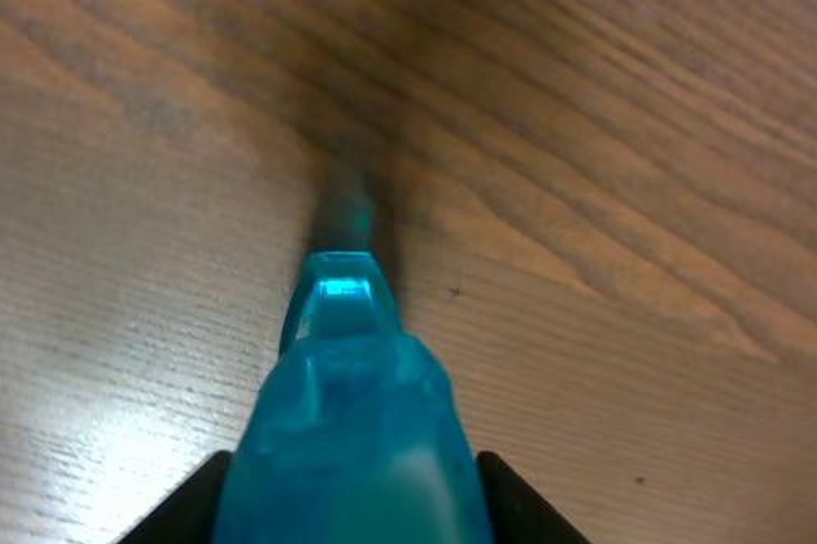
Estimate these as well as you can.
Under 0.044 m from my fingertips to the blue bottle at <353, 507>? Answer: Yes.
